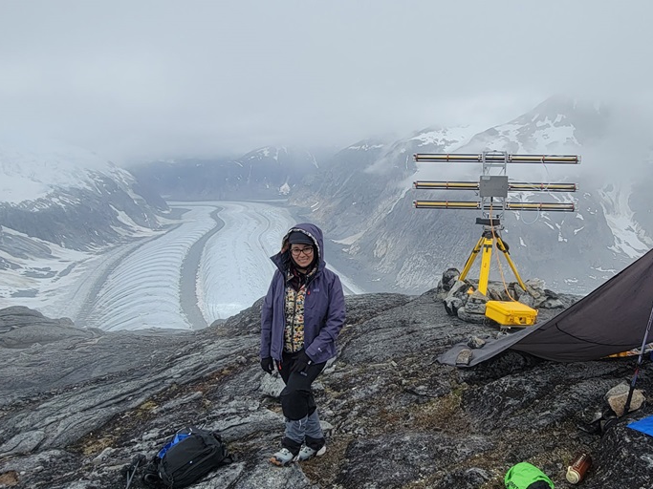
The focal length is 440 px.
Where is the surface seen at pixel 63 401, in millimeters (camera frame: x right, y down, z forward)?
(-7026, 4241, 12243)

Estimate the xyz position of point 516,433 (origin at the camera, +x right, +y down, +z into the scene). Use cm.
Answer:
(301, 298, 668)

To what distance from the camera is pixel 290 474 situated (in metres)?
6.09

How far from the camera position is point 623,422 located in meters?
5.79

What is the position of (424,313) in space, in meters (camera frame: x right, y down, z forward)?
(3.31, 2.35, 14.51)

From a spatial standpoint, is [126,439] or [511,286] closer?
[126,439]

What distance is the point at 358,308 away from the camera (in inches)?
692

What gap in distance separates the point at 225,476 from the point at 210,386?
5351 millimetres

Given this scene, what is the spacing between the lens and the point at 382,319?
48.5 ft

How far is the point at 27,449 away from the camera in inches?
373

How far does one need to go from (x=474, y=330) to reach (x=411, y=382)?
3367 millimetres

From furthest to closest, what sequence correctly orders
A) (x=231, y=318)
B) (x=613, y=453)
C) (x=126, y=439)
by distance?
(x=231, y=318) > (x=126, y=439) > (x=613, y=453)

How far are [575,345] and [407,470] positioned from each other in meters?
4.26

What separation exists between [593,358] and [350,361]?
5694 mm

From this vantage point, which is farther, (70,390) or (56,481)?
(70,390)

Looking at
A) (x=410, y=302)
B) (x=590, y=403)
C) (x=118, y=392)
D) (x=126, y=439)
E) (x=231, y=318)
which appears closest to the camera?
(x=590, y=403)

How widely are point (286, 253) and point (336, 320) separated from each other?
1.10 metres

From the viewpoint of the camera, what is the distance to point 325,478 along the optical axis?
6140mm

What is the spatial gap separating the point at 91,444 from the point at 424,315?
9.63m

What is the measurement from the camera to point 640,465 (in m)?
4.88

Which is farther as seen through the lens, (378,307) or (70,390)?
(378,307)

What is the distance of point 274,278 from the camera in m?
5.75

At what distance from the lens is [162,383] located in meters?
12.2
